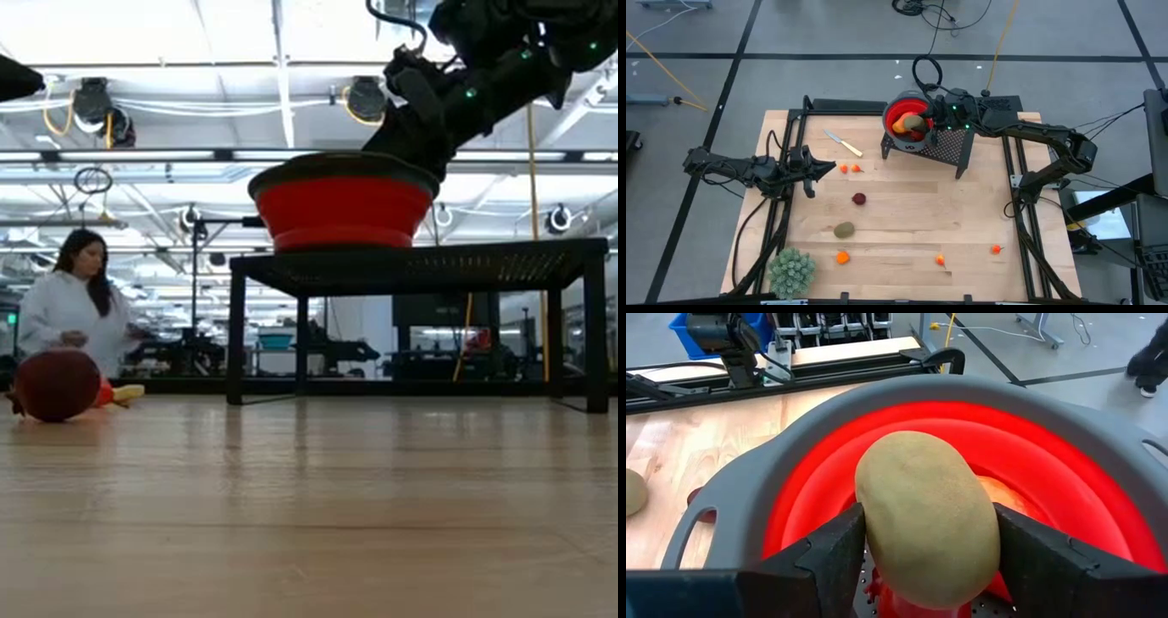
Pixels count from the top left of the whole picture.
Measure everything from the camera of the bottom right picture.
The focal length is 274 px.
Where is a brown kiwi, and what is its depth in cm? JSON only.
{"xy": [927, 528], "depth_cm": 8.3}
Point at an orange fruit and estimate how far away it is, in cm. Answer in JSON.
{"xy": [1005, 496], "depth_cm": 15.4}
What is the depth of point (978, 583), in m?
0.083
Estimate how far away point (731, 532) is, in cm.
10.9
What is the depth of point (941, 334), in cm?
264.8
